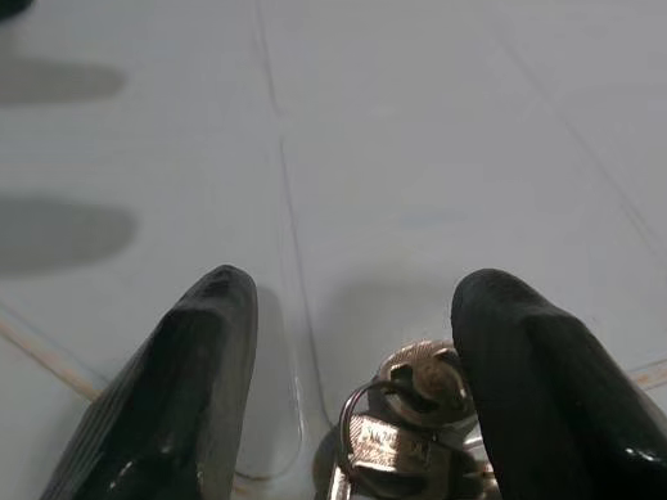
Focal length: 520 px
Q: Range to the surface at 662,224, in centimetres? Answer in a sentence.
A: From where the picture was taken, the surface at 662,224 is about 16.6 centimetres away.
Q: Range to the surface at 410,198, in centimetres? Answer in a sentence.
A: From where the picture was taken, the surface at 410,198 is about 15.8 centimetres away.
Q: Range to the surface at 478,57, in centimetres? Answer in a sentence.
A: From where the picture was taken, the surface at 478,57 is about 22.9 centimetres away.
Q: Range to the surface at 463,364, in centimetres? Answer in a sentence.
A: From where the picture was taken, the surface at 463,364 is about 9.1 centimetres away.
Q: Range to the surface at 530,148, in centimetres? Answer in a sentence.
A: From where the picture was taken, the surface at 530,148 is about 18.8 centimetres away.
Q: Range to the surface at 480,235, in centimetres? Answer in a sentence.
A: From where the picture was taken, the surface at 480,235 is about 15.1 centimetres away.
